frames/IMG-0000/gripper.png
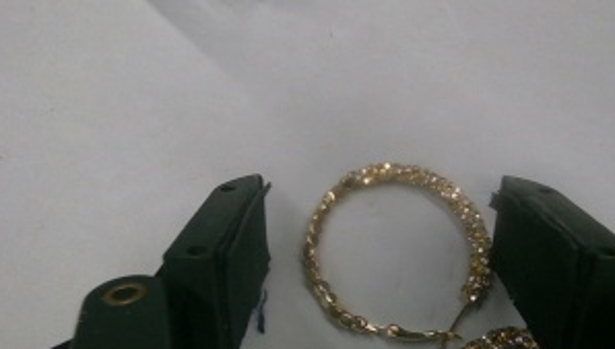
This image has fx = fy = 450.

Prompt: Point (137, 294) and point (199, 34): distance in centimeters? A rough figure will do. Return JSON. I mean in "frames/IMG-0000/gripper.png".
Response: {"result_cm": 10}

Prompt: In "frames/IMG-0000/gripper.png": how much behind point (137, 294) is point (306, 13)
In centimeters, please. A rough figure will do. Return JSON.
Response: {"result_cm": 8}

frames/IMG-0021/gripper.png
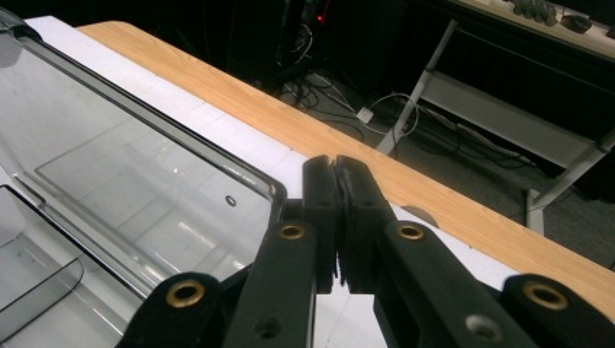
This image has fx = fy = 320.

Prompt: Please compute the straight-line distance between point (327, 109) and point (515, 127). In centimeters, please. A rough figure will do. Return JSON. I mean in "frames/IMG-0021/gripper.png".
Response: {"result_cm": 89}

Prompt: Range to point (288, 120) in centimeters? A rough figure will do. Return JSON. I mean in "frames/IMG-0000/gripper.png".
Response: {"result_cm": 13}

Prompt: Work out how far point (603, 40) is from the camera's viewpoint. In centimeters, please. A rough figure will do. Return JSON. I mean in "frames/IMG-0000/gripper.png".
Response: {"result_cm": 14}

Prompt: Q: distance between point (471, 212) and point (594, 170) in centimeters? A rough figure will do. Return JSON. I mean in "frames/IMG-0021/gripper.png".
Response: {"result_cm": 168}

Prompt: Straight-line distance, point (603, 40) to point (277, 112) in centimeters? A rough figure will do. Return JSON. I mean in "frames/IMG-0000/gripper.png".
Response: {"result_cm": 11}

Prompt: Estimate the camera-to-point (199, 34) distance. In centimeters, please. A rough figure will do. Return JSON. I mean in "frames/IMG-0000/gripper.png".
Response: {"result_cm": 14}

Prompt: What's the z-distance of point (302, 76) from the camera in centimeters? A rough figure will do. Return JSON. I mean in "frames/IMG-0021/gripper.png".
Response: {"result_cm": 190}

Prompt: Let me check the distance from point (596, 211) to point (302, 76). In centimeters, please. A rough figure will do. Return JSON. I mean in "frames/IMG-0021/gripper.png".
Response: {"result_cm": 170}

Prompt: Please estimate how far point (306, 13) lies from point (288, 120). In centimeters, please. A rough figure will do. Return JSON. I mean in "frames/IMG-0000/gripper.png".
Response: {"result_cm": 4}

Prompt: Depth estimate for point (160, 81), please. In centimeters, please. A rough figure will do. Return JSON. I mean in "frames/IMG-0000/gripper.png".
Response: {"result_cm": 14}

